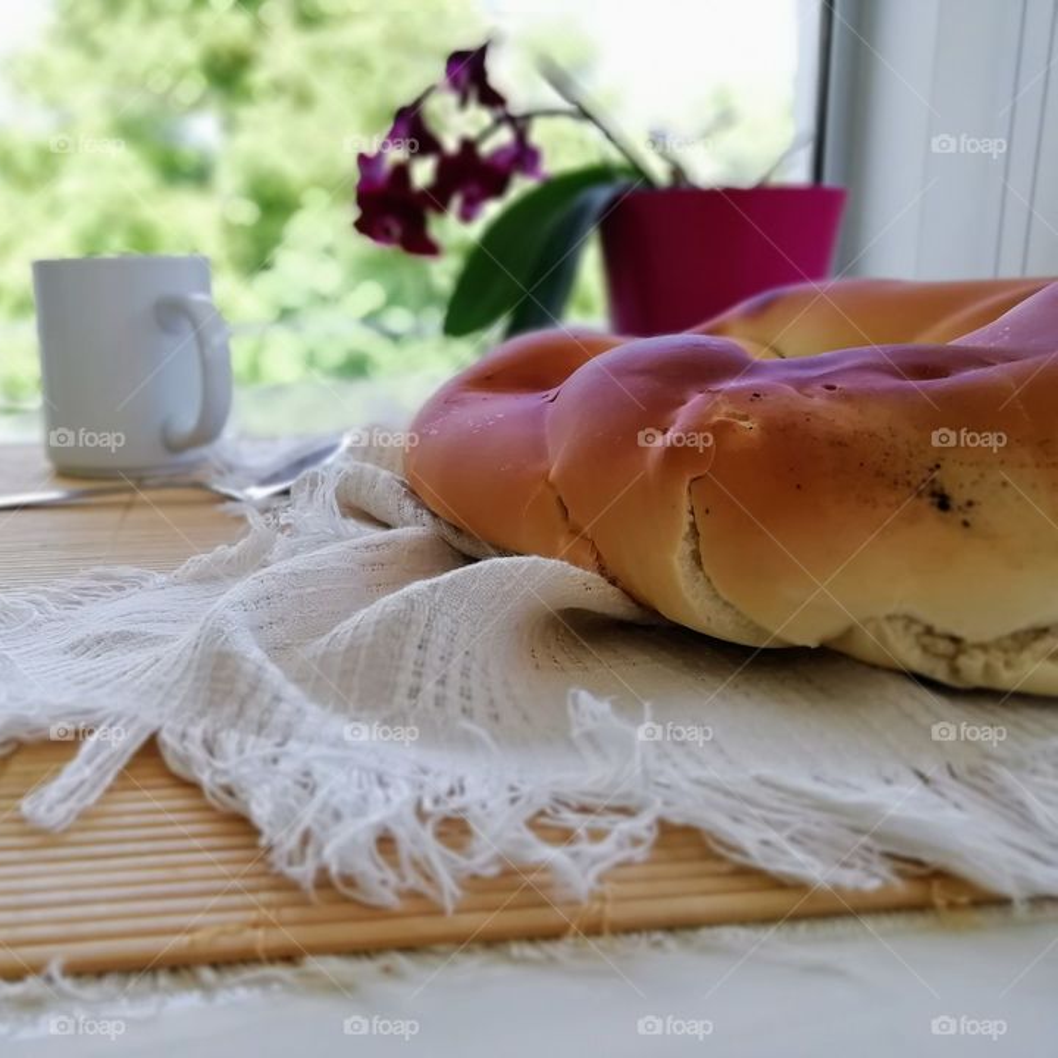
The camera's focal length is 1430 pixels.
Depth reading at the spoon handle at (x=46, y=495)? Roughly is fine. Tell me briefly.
About 0.62 meters from the camera.
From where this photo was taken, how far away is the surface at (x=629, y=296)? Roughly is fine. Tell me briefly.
Somewhere near 0.74 meters.
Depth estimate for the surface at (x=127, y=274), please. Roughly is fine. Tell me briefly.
It's 0.64 meters away.
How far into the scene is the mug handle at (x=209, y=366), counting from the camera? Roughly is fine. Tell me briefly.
0.65 meters or so.
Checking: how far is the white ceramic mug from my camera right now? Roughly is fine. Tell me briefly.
The white ceramic mug sits about 0.65 meters away.
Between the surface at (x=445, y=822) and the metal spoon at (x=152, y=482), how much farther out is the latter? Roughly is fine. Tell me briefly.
It's 0.29 meters farther away.
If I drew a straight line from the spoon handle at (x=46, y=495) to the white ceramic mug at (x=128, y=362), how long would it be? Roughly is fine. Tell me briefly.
Around 0.07 meters, point to point.
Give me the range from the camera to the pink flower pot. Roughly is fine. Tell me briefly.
About 0.70 meters from the camera.
